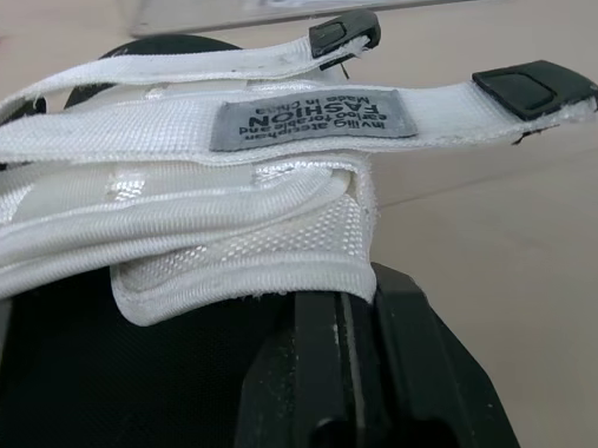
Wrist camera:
In the actual world, pixel (264,375) is how far from pixel (17,202)? In centimeters, please. Roughly is fine. Spell it out. -> Six centimetres
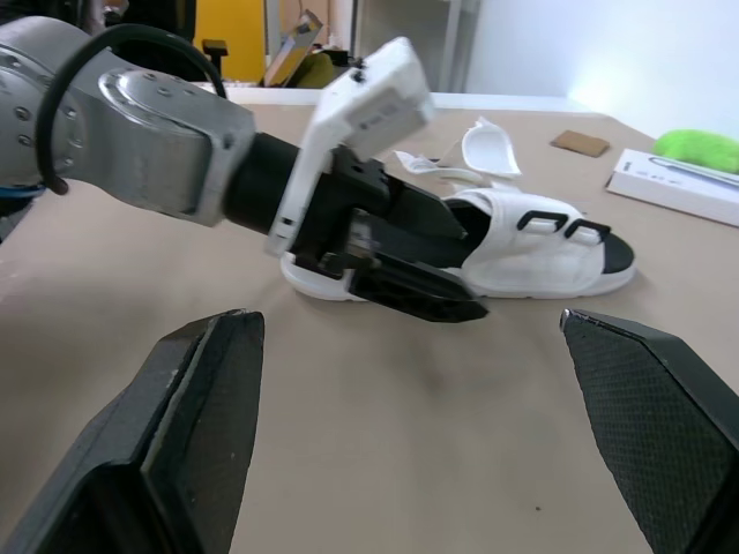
In the actual world, pixel (355,90) is how far from pixel (471,416)? In centimeters, please. Roughly is fine. Spell it out. -> Sixteen centimetres
